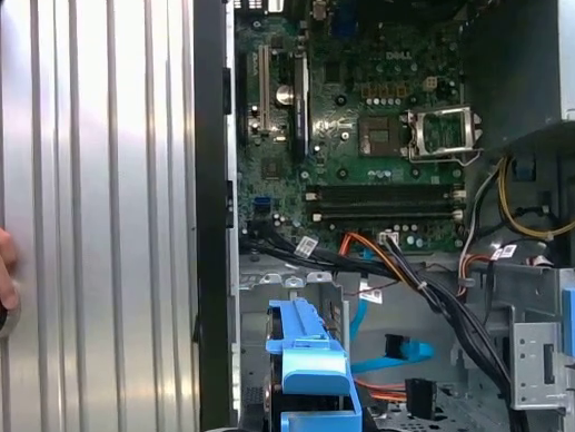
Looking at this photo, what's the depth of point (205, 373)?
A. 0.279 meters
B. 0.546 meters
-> A
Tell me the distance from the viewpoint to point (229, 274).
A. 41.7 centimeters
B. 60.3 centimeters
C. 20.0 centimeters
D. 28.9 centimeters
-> D
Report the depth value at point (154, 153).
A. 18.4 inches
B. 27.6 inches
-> A
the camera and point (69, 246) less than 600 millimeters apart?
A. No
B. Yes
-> B
